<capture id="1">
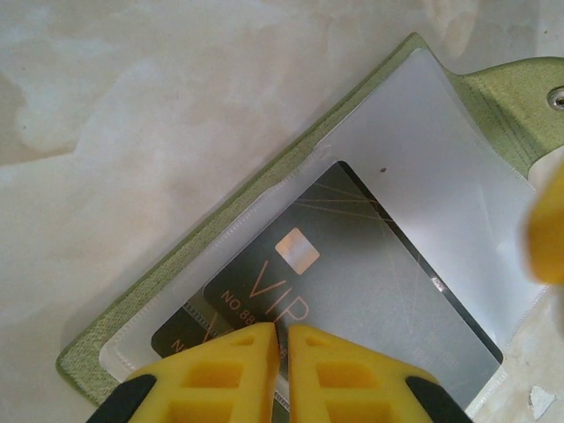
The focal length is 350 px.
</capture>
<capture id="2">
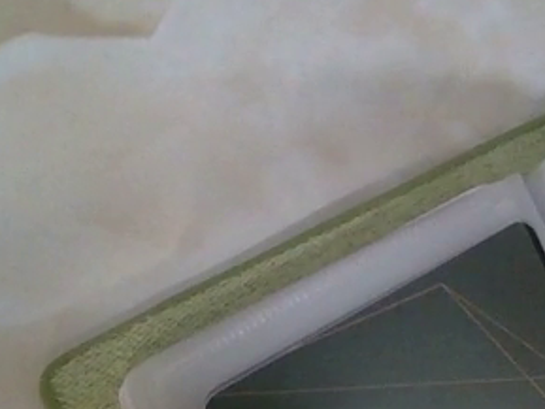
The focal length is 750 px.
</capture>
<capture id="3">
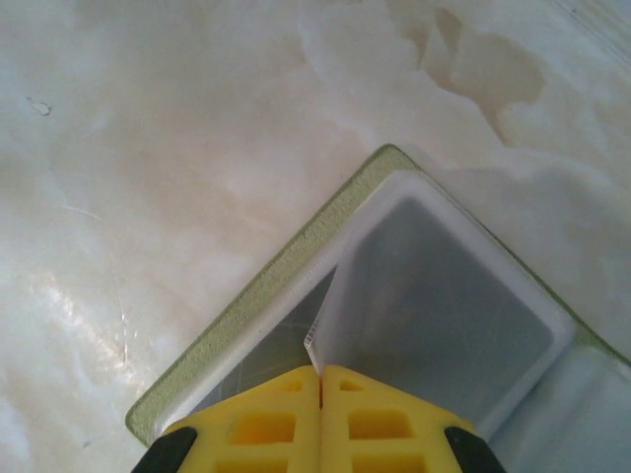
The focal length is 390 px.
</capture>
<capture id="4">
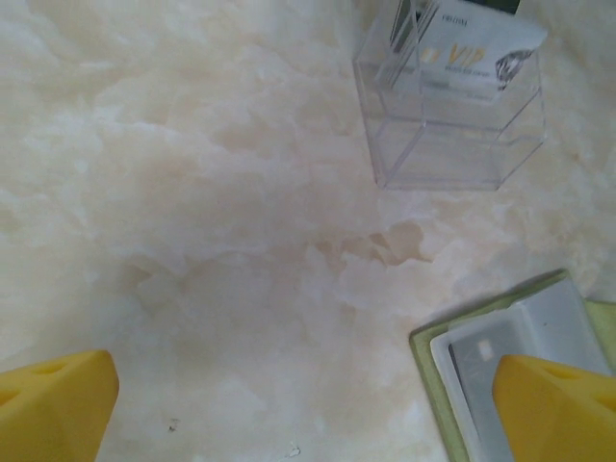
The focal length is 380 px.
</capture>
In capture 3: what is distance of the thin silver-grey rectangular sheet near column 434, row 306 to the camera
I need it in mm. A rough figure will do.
109 millimetres
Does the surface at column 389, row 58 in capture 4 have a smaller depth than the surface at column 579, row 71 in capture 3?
no
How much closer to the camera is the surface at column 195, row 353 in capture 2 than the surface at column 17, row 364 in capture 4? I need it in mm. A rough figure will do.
49 millimetres
